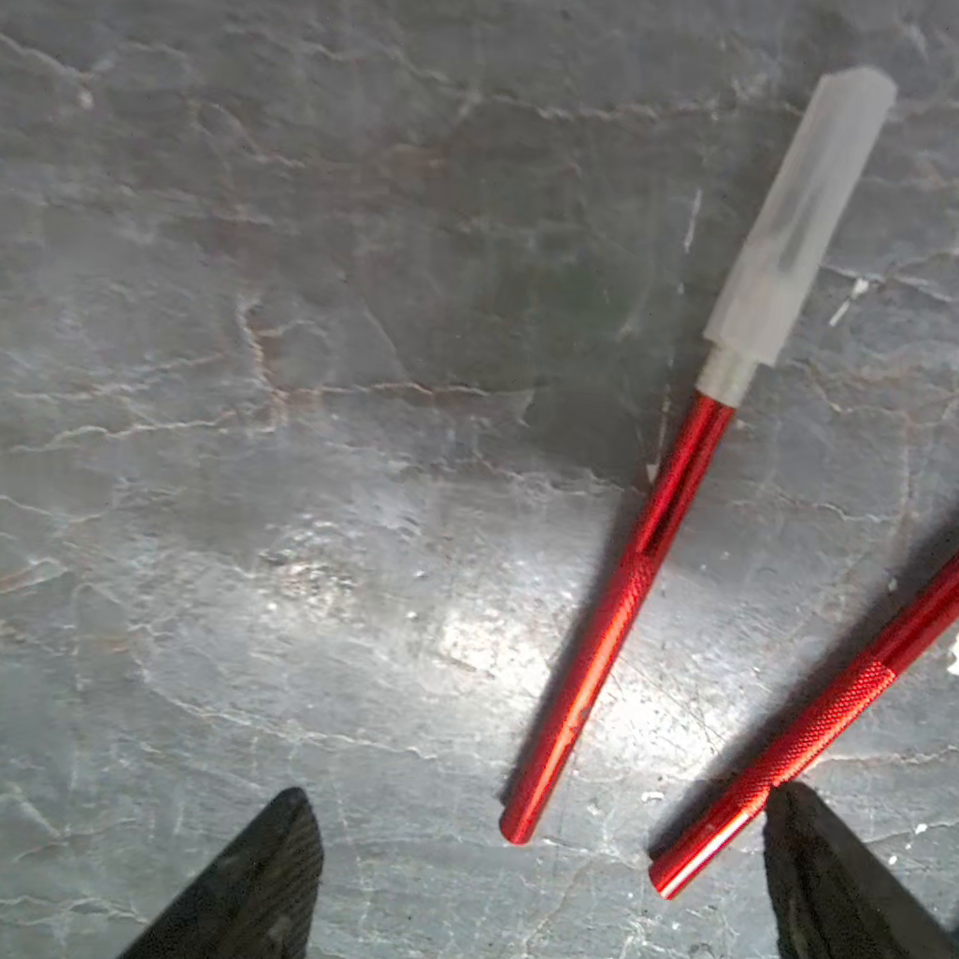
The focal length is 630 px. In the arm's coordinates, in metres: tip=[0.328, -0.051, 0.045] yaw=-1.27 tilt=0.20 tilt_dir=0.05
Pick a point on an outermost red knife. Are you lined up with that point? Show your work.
Outermost red knife: pixel (620, 608)
Where the gripper would land: (536, 695)
Gap right in the image ≈ 0.016 m
Gap up in the image ≈ 0.020 m
Image right, in the arm's axes = (cos(yaw), sin(yaw)) = (cos(-1.27), sin(-1.27)) = (0.296, -0.955)
Image up, in the arm's axes = (-sin(yaw), cos(yaw)) = (0.955, 0.296)
Move = gap right × image right + gap up × image up = 0.016 × (0.296, -0.955) + 0.020 × (0.955, 0.296) = (0.024, -0.009) m
Target = tip + move = (0.328, -0.051) + (0.024, -0.009) = (0.352, -0.060) m
Length of the move = √(0.024² + (-0.009)²) = 0.026 m
Lined up (within 0.02 m)? 0.026 ≥ 0.02, so no
